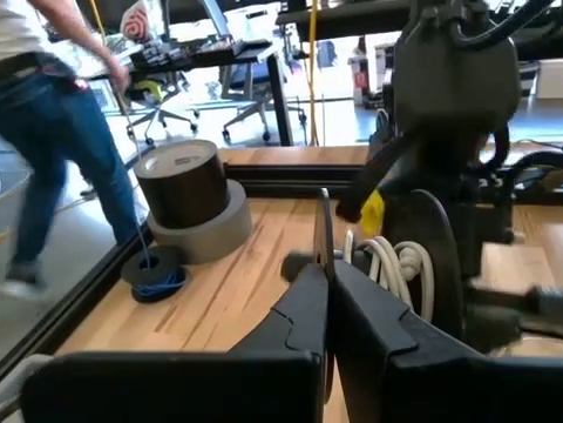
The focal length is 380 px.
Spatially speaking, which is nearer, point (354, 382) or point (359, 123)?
point (354, 382)

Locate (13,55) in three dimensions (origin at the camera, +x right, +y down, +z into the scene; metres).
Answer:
(-0.817, -0.474, 1.152)

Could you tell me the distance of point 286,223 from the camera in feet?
1.747

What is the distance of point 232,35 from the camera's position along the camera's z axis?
1993mm

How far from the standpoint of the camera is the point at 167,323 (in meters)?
0.413

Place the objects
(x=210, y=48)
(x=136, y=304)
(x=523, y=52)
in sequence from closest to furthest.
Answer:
(x=136, y=304) < (x=523, y=52) < (x=210, y=48)

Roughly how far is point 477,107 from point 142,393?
0.665ft

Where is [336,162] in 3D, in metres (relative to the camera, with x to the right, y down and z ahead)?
(0.090, -0.080, 0.627)

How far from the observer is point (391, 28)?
817mm

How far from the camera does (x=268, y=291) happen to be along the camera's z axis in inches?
16.79

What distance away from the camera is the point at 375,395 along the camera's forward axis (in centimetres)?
6.1

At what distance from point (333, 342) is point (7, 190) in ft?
12.370

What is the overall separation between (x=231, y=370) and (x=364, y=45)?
349.8cm

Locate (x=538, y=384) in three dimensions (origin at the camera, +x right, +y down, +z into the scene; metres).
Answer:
(0.023, 0.016, 0.033)

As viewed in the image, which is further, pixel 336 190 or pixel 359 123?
pixel 359 123

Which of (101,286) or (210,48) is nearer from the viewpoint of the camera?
(101,286)

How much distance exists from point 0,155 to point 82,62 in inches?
91.72

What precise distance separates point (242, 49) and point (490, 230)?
6.080 feet

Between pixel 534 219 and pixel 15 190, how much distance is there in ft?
11.803

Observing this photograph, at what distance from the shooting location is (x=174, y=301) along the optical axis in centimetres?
43.9

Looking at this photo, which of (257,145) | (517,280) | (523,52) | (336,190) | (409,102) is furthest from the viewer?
(257,145)

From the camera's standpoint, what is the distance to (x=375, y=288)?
0.082 metres

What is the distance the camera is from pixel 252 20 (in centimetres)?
201.9
